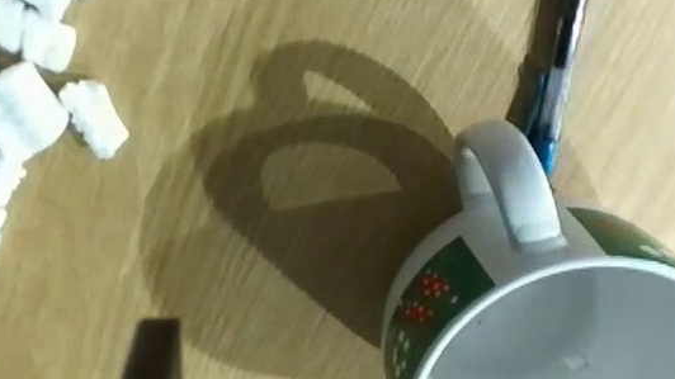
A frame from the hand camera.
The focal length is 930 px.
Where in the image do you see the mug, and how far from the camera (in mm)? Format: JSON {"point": [538, 374], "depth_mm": 403}
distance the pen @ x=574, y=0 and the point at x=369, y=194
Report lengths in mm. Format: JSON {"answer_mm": 102}
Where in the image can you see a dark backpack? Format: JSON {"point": null}
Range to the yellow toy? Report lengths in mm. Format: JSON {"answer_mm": null}
